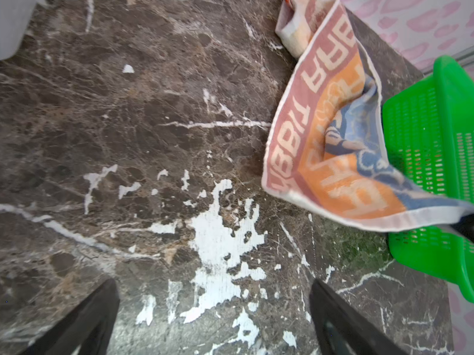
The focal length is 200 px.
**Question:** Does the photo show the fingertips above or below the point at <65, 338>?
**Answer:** Above.

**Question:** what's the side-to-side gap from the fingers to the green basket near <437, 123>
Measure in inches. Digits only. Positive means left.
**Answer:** -14.3

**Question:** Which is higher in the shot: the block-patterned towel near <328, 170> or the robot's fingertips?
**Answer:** The block-patterned towel near <328, 170>.

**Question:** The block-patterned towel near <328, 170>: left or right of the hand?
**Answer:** right

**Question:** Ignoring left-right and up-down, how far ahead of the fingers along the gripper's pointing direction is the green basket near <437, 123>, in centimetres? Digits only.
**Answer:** 25.3

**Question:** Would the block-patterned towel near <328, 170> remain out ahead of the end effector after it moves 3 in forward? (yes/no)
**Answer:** Yes.

